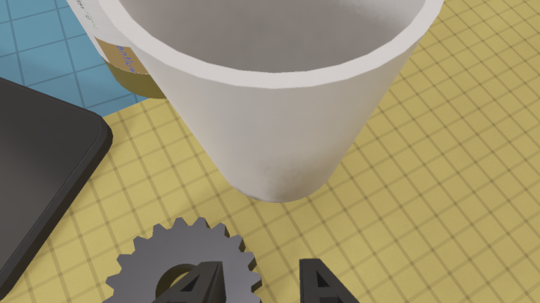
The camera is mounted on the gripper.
Query: Determine which is closer to the fingertips between the gear at 176,261 and pixel 384,138.
Result: gear at 176,261
Query: What lateral and vertical jog brings the TCP onto the line toward the cup at 273,112? [cm]
Result: 0.6 right, then 5.0 up
Query: What's the left-right and up-down distance between where the gripper is pointing and pixel 140,81? [cm]
Result: 4.7 left, then 4.5 up
Query: Find: distance between gripper tips and pixel 452,244. [cm] Leave out the unit.
Result: 6.8
Query: How much more must the gripper move forward for its fingers to be level with pixel 140,81? [cm] Leave out the unit.
Result: 5.8
